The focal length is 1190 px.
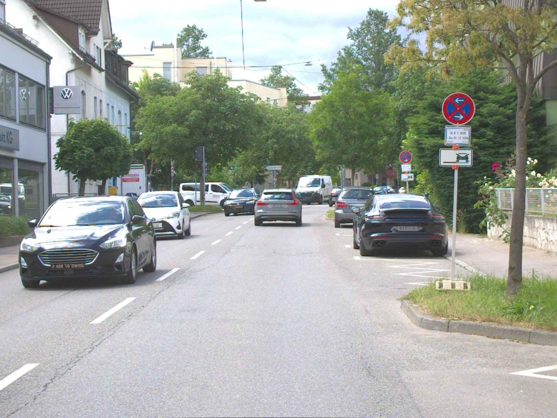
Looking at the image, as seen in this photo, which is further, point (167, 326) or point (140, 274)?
point (140, 274)

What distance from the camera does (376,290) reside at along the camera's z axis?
1749 cm

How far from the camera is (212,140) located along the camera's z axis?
7883cm

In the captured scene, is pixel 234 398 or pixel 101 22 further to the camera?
pixel 101 22

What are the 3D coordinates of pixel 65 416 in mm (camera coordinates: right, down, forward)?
(-1407, 1358, 7860)

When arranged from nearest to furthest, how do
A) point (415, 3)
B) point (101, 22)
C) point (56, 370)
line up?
point (56, 370) → point (415, 3) → point (101, 22)

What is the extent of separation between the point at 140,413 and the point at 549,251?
60.9ft

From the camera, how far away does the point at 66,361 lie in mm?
10122

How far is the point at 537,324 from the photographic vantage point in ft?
38.9

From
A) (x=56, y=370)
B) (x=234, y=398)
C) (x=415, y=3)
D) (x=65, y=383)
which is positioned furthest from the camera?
(x=415, y=3)

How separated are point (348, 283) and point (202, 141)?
197 feet

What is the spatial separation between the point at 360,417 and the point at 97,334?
15.6 ft

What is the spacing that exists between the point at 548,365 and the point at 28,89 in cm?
3817

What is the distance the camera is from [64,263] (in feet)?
60.1

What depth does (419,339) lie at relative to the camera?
11634mm

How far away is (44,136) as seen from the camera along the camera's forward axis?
159ft

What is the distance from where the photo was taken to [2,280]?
65.1ft

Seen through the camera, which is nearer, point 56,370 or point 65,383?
point 65,383

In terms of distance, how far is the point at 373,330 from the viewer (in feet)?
40.8

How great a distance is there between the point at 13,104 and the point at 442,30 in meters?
33.7

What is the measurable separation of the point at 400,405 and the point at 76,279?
1198 cm

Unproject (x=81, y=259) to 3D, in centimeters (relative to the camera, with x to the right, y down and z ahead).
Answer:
(-309, 78, 1861)

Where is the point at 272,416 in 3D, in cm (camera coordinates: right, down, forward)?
(-4, 134, 780)
